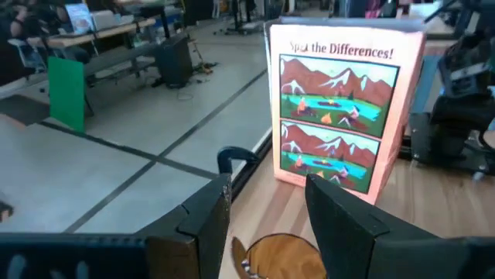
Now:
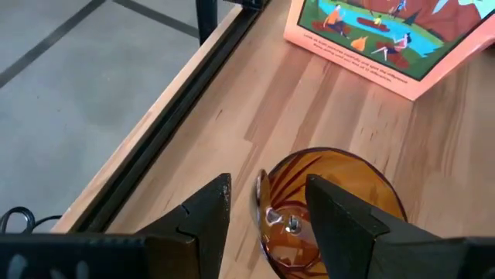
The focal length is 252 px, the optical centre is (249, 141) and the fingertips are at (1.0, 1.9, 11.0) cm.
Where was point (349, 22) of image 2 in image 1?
[309, 163]
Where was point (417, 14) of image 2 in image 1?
[343, 155]
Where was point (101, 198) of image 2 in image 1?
out of view
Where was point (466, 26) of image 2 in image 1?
[371, 159]
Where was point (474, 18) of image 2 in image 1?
[372, 154]
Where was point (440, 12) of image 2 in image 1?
[354, 153]
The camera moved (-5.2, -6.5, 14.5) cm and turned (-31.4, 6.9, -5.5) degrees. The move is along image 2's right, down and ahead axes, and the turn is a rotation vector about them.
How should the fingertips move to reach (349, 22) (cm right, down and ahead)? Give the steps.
Same point in image 1: (309, 163)
Lens distortion: small
With the camera's turn undone = (309, 163) rotated by (31.4, -6.9, 5.5) degrees = (286, 22)
Parallax in x = 286 - 349 = -63 px
Pixels from centre = 286 - 249 = 37 px
Depth = (focal length * move right - pixels from centre * move ahead) / parallax = (252 * (-5.2) - 37 * 14.5) / (-63) = (-1310.4 - 536.5) / (-63) = -1846.9 / (-63) = 29.3 cm
Right of the camera ≈ 11.9 cm
Down from the camera ≈ -14.1 cm
Offset = (right, down, depth) - fingertips = (11.9, -14.1, 29.3) - (1.0, 1.9, 11.0) = (10.9, -16.0, 18.3) cm
Would closing now pinch that exact spot? no
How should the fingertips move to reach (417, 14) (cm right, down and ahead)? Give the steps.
Same point in image 1: (343, 155)
Lens distortion: small
With the camera's turn undone = (343, 155) rotated by (31.4, -6.9, 5.5) degrees = (323, 17)
Parallax in x = 323 - 417 = -94 px
Pixels from centre = 323 - 249 = 74 px
Depth = (focal length * move right - pixels from centre * move ahead) / parallax = (252 * (-5.2) - 74 * 14.5) / (-94) = (-1310.4 - 1073) / (-94) = -2383.4 / (-94) = 25.4 cm
Right of the camera ≈ 17.3 cm
Down from the camera ≈ -13.1 cm
Offset = (right, down, depth) - fingertips = (17.3, -13.1, 25.4) - (1.0, 1.9, 11.0) = (16.3, -15.0, 14.4) cm
Would closing now pinch that exact spot? no
